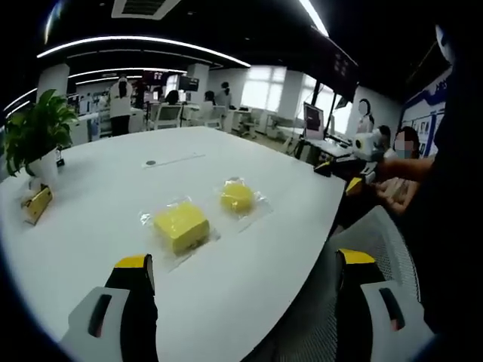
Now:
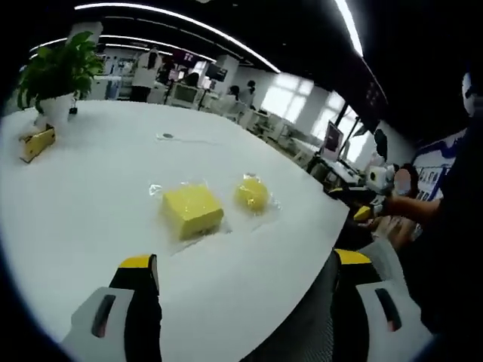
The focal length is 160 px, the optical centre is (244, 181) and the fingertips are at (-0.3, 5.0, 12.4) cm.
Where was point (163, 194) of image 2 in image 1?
[153, 220]
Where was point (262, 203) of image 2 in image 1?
[248, 202]
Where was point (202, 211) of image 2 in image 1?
[187, 227]
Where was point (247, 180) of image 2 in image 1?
[228, 186]
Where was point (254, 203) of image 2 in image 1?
[238, 205]
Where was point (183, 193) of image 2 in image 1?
[170, 215]
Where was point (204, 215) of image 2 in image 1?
[189, 230]
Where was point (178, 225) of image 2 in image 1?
[170, 244]
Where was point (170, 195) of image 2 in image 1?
[159, 220]
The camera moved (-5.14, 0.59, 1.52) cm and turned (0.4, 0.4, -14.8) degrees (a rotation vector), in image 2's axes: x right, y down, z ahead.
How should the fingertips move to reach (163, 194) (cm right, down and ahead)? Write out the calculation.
In image 1: (153, 220)
Lens distortion: too large to triangulate
Depth by eye ≈ 23.1 cm
Right of the camera ≈ -12.8 cm
Down from the camera ≈ 2.1 cm
Offset = (right, down, depth) - fingertips = (-12.8, 2.1, 23.1) - (-0.3, 5.0, 12.4) = (-12.5, -2.9, 10.7) cm
If I closed now, would that point be between the fingertips? no
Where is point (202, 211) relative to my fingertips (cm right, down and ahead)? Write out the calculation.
In image 1: (187, 227)
Lens distortion: too large to triangulate
Depth by eye ≈ 23.5 cm
Right of the camera ≈ -6.3 cm
Down from the camera ≈ 4.6 cm
Offset = (right, down, depth) - fingertips = (-6.3, 4.6, 23.5) - (-0.3, 5.0, 12.4) = (-6.0, -0.4, 11.1) cm
If I closed now, would that point be between the fingertips? no
